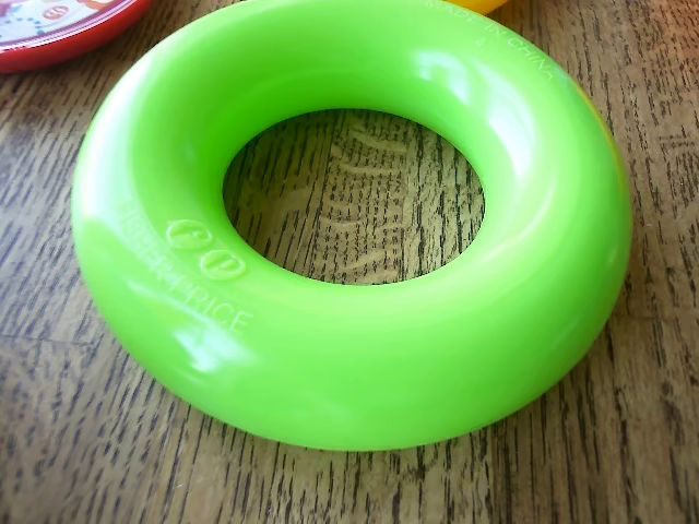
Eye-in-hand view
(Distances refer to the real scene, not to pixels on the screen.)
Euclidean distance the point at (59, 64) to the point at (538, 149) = 11 centimeters
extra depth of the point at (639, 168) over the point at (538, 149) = 3 centimeters
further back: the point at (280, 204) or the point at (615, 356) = The point at (280, 204)
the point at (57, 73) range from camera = 14 centimeters
